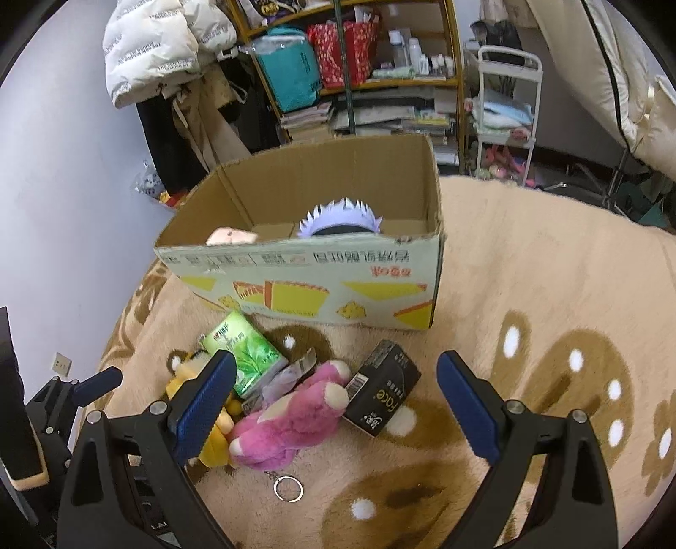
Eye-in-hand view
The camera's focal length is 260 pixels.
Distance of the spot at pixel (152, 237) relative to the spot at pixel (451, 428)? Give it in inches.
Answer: 52.1 inches
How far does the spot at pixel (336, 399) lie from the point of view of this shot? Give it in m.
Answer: 0.144 meters
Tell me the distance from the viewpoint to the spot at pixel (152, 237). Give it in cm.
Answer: 101.0 centimeters
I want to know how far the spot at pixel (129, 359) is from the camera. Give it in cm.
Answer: 30.2 centimeters
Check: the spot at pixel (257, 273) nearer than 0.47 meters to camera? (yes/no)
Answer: yes
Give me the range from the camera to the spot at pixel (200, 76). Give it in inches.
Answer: 25.1 inches
